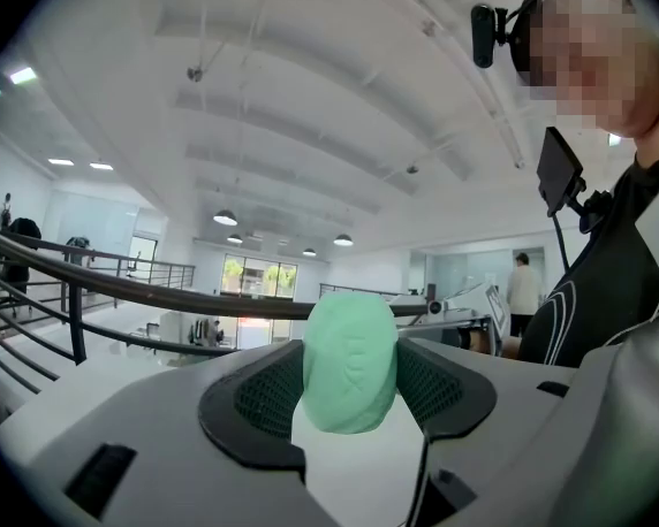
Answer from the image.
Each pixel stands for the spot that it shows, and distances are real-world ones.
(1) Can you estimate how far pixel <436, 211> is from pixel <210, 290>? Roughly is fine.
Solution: 868 centimetres.
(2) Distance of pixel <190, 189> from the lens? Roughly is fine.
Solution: 433 centimetres.
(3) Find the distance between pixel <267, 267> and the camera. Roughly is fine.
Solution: 744 centimetres.
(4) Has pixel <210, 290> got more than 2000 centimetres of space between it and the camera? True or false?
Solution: False.
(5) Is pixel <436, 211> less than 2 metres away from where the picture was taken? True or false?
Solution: False.
